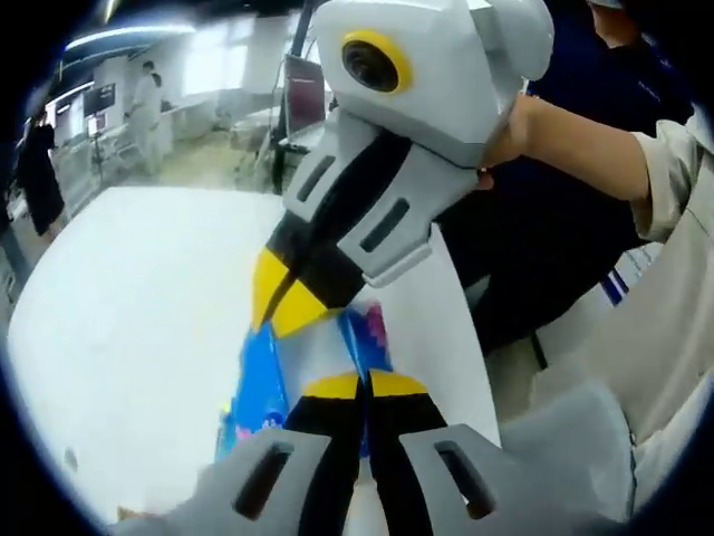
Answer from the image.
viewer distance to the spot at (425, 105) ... 6.2 cm
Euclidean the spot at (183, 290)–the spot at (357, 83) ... 36.6 cm
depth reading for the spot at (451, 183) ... 8.6 cm
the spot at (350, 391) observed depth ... 8.7 cm
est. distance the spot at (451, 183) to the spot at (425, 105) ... 3.4 cm
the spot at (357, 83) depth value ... 6.8 cm
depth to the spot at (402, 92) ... 6.2 cm
